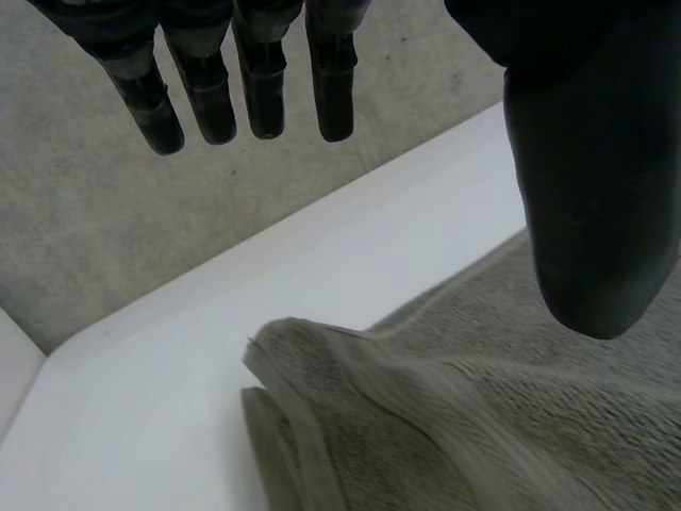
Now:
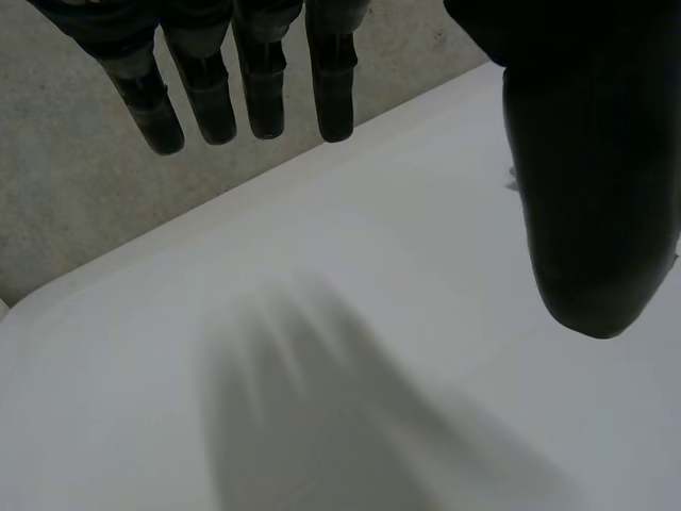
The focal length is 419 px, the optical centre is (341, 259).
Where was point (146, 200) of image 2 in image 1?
[175, 247]
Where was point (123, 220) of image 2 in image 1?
[154, 267]
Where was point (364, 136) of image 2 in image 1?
[382, 176]
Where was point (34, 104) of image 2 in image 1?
[73, 162]
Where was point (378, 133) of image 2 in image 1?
[399, 176]
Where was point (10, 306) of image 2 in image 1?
[46, 354]
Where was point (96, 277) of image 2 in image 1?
[130, 325]
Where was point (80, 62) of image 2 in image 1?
[116, 120]
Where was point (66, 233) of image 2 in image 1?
[100, 281]
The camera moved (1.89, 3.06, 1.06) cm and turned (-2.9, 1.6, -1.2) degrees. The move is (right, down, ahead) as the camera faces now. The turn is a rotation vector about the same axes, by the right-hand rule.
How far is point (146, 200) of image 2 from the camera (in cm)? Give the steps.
Match in image 1: (175, 247)
Lens distortion: small
Corrected for the turn = (175, 247) rotated by (2.9, -1.6, 1.2) degrees = (161, 222)
Disparity in y = 222 - 200 = 22 px
Pixels from centre = 222 - 259 = -37 px
Depth = (focal length * move down - pixels from centre * move ahead) / disparity = (419 * 3.06 - (-37) * 1.06) / 22 = (1282.14 - (-39.22)) / 22 = 1321.36 / 22 = 60.1 cm
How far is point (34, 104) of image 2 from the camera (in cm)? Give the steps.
Match in image 1: (73, 162)
Lens distortion: small
Corrected for the turn = (73, 162) rotated by (2.9, -1.6, 1.2) degrees = (55, 131)
Disparity in y = 131 - 104 = 27 px
Pixels from centre = 131 - 259 = -128 px
Depth = (focal length * move down - pixels from centre * move ahead) / disparity = (419 * 3.06 - (-128) * 1.06) / 27 = (1282.14 - (-135.68)) / 27 = 1417.82 / 27 = 52.5 cm
